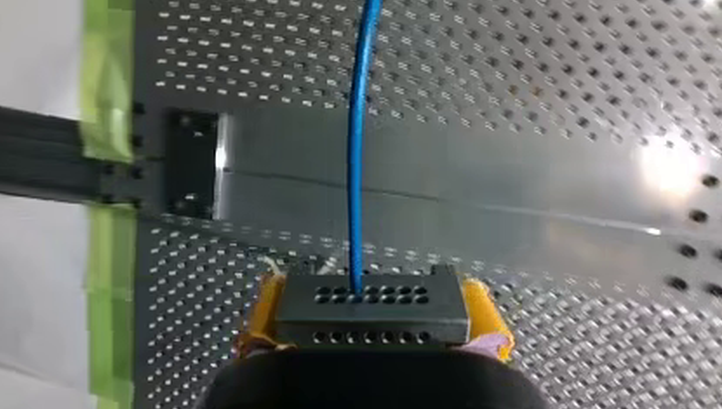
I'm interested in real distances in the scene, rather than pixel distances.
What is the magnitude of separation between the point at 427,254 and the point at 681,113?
23.3 cm

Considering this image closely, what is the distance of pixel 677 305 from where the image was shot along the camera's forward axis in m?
0.443

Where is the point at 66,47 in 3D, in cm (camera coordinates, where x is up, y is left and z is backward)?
(14.5, 27.3, -49.4)

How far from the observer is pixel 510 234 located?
1.498 ft

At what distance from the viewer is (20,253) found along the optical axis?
550 millimetres

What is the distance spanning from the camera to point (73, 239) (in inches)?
21.05

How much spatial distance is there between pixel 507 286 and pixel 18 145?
1.636ft

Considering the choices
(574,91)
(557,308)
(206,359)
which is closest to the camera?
(574,91)

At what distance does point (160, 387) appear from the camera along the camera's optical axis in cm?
55.2

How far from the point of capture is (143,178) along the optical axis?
0.508 metres

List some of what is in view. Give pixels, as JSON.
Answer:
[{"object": "blue cable", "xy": [359, 143]}, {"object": "dark connector block", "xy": [373, 321]}]

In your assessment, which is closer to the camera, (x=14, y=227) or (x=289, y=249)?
(x=289, y=249)

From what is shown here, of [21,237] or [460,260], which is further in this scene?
[21,237]

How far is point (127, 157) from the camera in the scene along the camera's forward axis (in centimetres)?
50.5

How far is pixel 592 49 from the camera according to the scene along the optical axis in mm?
418

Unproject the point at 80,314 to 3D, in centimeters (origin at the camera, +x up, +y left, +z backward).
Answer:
(-11.5, 29.3, -55.0)

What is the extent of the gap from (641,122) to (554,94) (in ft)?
0.235

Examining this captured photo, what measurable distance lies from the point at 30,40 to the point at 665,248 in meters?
0.598
